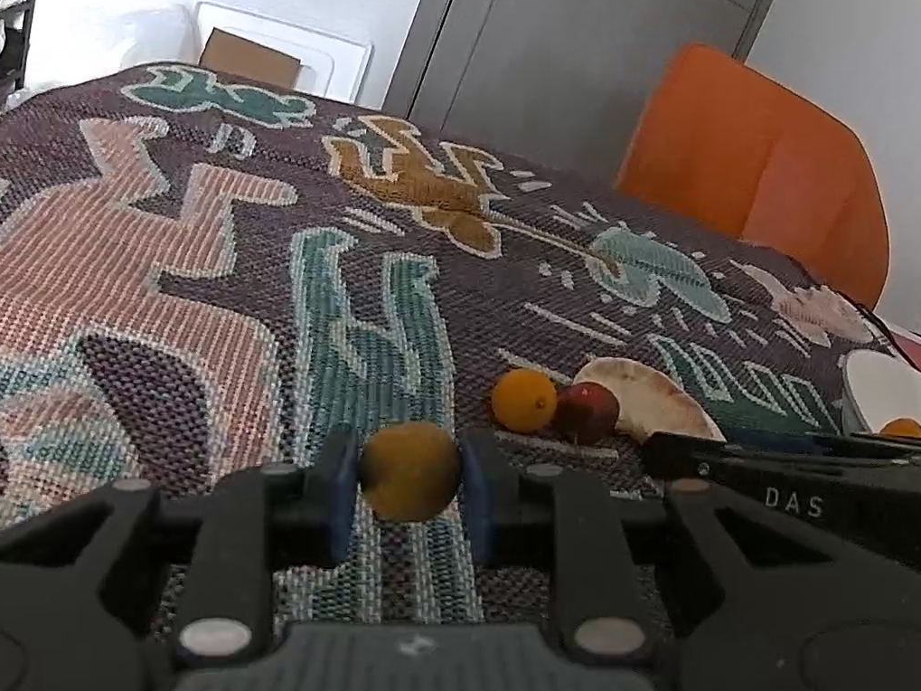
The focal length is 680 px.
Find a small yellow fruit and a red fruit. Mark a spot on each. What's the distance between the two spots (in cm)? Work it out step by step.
Small yellow fruit: pixel (524, 396), depth ≈ 24.1 cm
Red fruit: pixel (585, 417), depth ≈ 24.7 cm
Offset in the image plane ≈ 2.6 cm
Depth offset = 24.7 − 24.1 = 0.6 cm
Straight-line distance = √(offset in the image plane² + depth offset²) = √(2.6² + 0.6²) = 2.7 cm
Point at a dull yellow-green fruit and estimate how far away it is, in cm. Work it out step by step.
Location: (409, 461)
Edges: (410, 422), (410, 521)
Apparent size = 521 − 422 = 99 px
Real size ≈ 2.0 cm
Depth = focal length × real size ÷ apparent size = 680 × 2.0 ÷ 99 = 13.7 cm
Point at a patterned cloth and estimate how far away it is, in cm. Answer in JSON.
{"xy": [173, 274], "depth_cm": 25.6}
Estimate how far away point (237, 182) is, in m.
0.343
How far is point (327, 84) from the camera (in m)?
1.649
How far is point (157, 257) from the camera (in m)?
0.262
